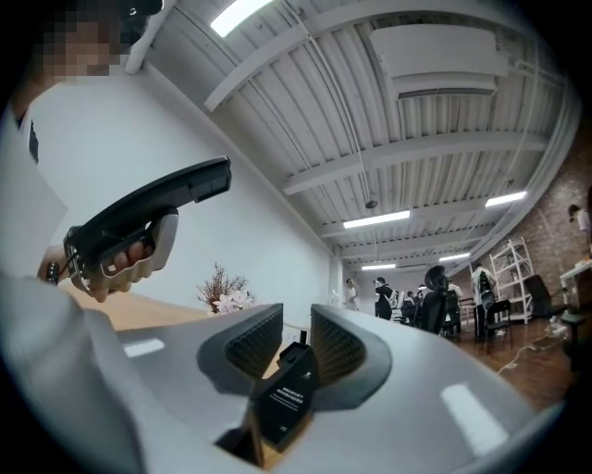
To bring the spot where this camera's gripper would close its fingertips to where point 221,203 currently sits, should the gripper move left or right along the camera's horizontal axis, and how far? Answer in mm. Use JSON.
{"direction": "left", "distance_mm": 859}

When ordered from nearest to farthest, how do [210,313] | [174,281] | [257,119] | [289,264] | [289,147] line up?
[210,313], [174,281], [257,119], [289,147], [289,264]

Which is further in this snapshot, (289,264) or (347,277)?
(347,277)

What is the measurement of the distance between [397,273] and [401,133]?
16.985ft

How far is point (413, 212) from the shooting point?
256.3cm

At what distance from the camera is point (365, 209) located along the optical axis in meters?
2.961

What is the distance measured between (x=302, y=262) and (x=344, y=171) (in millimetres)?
1886

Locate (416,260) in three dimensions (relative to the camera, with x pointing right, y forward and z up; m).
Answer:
(4.463, 4.245, -0.929)

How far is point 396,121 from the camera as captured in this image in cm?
127.3

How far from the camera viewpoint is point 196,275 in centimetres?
113.9

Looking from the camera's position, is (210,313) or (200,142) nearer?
(210,313)

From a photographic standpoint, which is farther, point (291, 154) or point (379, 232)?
point (379, 232)

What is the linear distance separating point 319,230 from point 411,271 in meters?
4.557

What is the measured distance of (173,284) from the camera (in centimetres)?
94.0

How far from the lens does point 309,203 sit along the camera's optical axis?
9.985 feet

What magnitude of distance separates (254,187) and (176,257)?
1390 mm

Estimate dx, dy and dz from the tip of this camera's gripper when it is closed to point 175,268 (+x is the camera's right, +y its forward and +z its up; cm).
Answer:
(-106.0, 87.4, -23.0)

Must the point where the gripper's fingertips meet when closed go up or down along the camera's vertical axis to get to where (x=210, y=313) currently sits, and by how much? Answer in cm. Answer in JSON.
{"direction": "down", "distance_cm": 26.9}

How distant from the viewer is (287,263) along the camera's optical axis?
2.421 meters

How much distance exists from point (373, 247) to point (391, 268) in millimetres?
1268

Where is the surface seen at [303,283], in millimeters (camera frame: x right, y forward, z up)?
(140, 2811, -998)

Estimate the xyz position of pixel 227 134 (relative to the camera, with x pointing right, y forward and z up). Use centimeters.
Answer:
(-88.9, 143.9, 128.4)

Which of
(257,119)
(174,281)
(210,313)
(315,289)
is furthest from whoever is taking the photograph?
(315,289)

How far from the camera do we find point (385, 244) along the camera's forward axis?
13.194 ft

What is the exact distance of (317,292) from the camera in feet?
10.981

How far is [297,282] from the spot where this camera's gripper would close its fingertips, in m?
2.650

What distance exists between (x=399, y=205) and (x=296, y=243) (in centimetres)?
238.1
